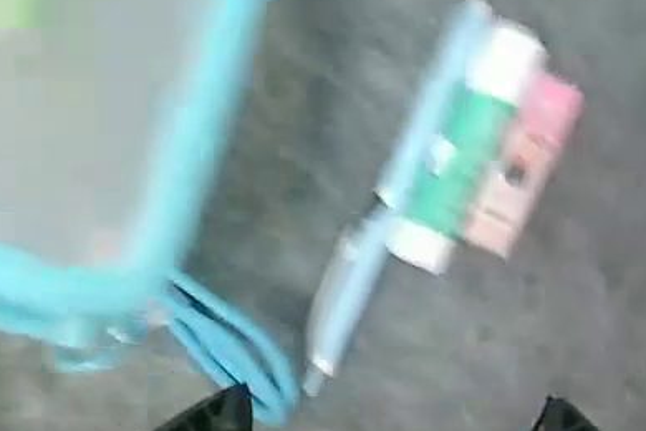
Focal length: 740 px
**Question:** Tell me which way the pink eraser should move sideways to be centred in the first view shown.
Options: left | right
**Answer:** left

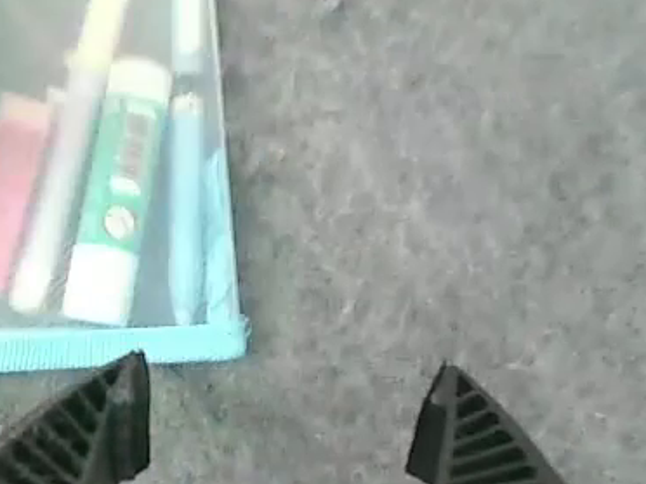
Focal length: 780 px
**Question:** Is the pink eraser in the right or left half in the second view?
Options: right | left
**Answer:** left

